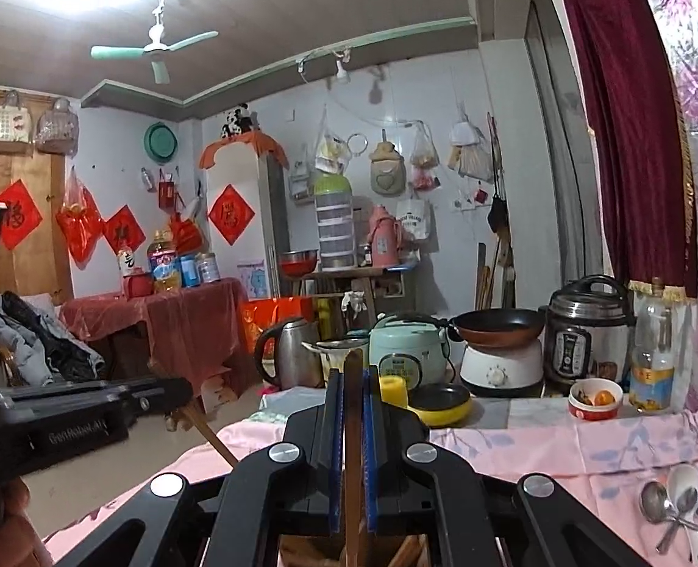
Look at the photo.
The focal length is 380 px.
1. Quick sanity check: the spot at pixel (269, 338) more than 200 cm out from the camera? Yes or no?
no
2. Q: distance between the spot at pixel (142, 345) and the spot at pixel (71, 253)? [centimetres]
92.3
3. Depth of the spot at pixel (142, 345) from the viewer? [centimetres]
192.4
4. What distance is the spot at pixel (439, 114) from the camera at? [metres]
2.352
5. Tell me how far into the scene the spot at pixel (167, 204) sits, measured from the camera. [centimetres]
290.1
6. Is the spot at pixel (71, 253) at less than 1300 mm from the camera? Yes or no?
no
